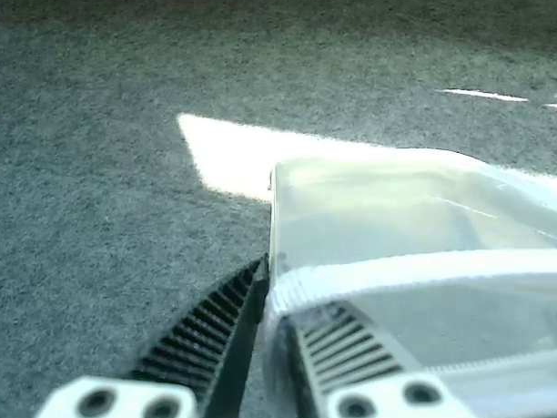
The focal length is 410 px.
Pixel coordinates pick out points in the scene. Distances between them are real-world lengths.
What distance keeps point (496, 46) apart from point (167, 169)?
29.0cm

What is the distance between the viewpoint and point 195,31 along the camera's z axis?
1.232 ft

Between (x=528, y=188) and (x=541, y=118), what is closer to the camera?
(x=528, y=188)

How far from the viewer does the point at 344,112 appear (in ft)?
1.045

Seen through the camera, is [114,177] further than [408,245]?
Yes

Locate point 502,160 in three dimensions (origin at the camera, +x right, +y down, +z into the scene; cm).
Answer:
(15.8, -3.4, 28.9)

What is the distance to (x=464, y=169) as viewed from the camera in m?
0.283

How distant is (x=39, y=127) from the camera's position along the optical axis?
1.064 feet

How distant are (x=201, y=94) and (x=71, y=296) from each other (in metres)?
0.180

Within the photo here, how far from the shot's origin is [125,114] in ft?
1.076

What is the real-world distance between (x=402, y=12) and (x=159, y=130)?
0.244 metres

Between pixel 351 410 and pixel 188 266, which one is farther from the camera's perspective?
pixel 188 266

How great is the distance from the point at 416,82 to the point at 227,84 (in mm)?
153

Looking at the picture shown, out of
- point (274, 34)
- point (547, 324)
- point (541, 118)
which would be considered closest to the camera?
point (547, 324)

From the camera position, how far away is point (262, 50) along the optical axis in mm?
358

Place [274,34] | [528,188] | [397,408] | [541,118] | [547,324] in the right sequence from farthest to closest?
[274,34] > [541,118] > [528,188] > [547,324] > [397,408]

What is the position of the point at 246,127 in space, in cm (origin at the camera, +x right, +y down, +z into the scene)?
(-2.5, -6.3, 31.5)

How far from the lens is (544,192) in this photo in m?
0.272

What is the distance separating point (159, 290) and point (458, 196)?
20.2 centimetres

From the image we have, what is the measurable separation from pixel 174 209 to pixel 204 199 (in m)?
0.021

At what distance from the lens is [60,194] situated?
0.958 feet

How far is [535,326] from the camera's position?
0.752 feet

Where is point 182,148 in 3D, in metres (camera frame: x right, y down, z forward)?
(-0.072, -0.045, 0.308)
